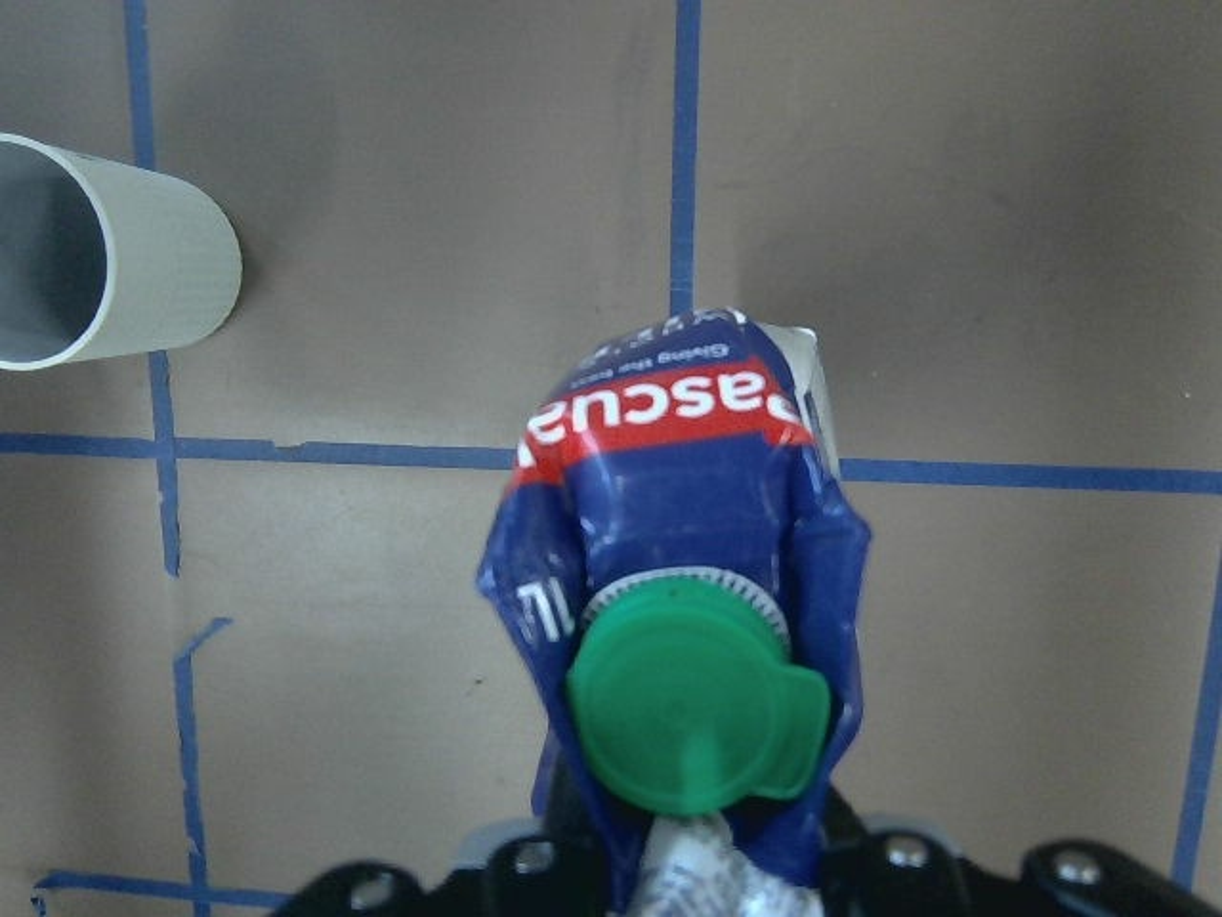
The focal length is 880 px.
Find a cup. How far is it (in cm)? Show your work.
Location: (121, 258)
Opposite edges: (120, 163), (120, 354)
Size in the image = 354 − 163 = 191 px
Real size ≈ 7.3 cm
Distance from the camera = focal length × real size ÷ size in the image = 880 × 7.3 ÷ 191 = 33.6 cm
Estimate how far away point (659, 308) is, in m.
0.384
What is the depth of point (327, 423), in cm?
41.0
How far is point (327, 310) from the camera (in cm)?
40.1
